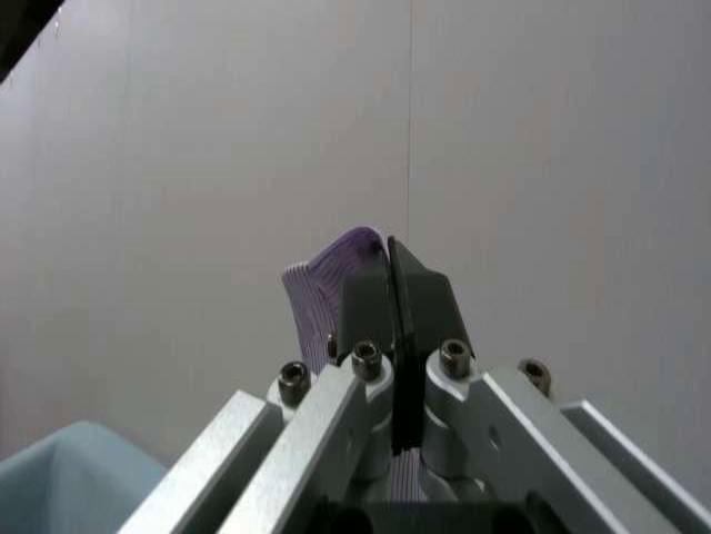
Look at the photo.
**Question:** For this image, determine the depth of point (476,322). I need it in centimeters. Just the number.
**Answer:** 52.7

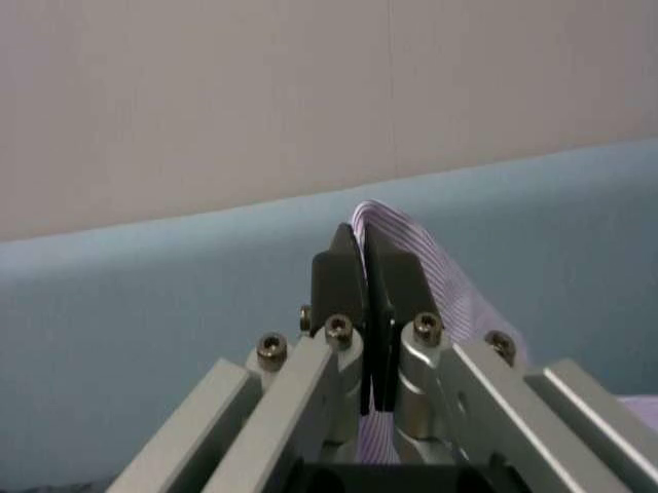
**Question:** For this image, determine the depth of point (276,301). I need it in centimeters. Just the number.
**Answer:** 62.3

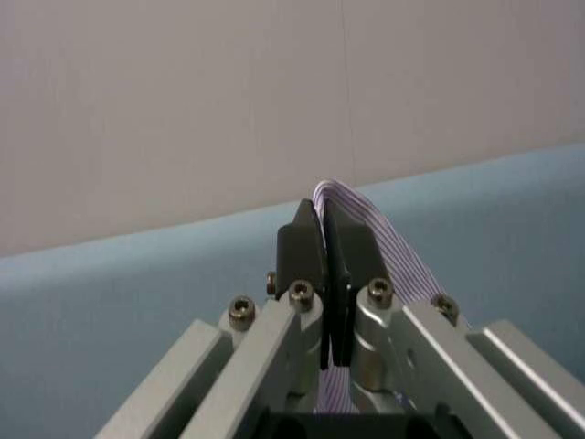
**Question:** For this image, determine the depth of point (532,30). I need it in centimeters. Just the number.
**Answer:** 61.6

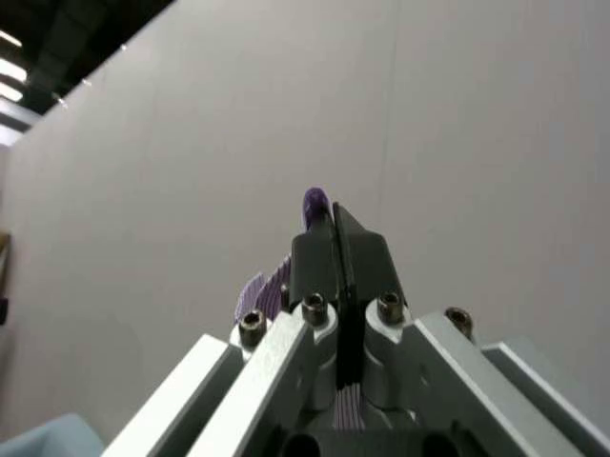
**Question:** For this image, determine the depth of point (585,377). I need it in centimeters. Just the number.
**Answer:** 38.2

